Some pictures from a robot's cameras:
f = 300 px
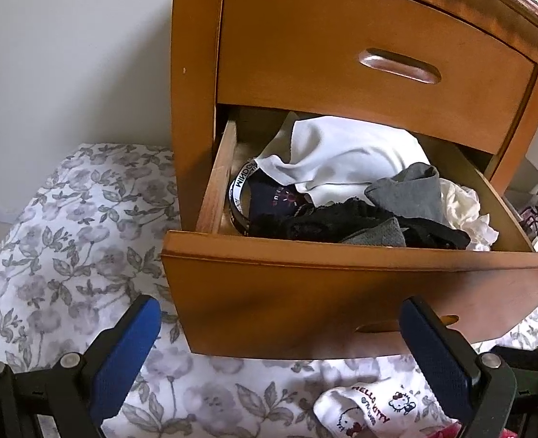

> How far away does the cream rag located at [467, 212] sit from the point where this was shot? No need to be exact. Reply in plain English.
Maybe 30 cm.
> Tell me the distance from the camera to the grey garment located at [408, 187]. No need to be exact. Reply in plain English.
The grey garment located at [408, 187] sits about 25 cm away.
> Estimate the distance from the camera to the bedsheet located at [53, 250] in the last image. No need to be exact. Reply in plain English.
Somewhere near 44 cm.
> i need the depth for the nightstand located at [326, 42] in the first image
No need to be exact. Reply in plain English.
About 25 cm.
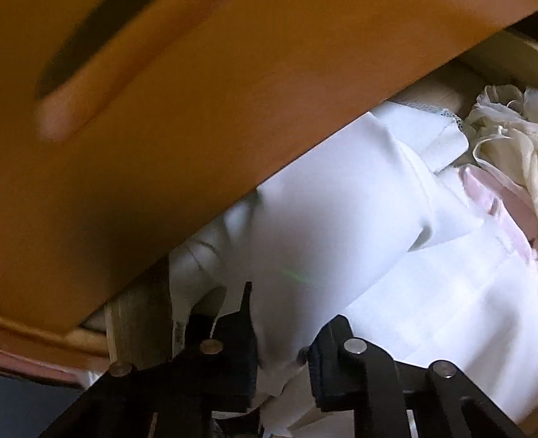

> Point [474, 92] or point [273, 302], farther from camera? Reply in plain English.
I think point [474, 92].
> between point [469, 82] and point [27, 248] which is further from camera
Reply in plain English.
Point [469, 82] is deeper.
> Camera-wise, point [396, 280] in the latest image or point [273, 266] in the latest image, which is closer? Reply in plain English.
Closer: point [273, 266] in the latest image
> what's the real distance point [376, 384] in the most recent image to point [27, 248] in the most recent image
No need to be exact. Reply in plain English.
~12 cm
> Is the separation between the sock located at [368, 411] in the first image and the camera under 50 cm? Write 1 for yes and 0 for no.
1
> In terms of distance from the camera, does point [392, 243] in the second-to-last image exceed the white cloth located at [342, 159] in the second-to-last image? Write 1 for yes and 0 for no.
0
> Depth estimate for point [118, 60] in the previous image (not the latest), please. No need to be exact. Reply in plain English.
The camera is 58 cm from point [118, 60] in the previous image (not the latest).
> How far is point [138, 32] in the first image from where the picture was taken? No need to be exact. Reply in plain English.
54 cm.
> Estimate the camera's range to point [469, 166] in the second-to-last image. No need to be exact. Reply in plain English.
Roughly 37 cm.
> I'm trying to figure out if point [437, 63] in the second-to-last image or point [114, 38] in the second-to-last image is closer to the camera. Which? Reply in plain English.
Point [437, 63] in the second-to-last image sits closer.
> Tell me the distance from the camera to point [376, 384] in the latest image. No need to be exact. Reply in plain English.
Somewhere near 6 cm.
